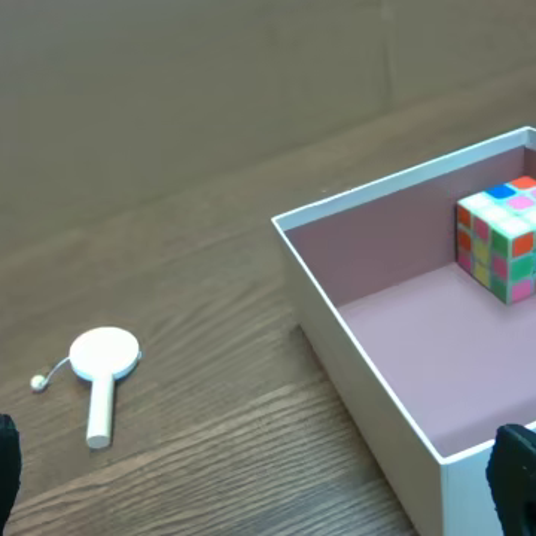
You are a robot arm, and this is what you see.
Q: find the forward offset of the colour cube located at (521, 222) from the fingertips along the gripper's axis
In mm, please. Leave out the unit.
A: 213
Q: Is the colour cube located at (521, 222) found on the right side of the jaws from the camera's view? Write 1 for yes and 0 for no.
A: 1
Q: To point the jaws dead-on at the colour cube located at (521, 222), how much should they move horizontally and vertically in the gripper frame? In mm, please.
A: right by 166, then down by 34
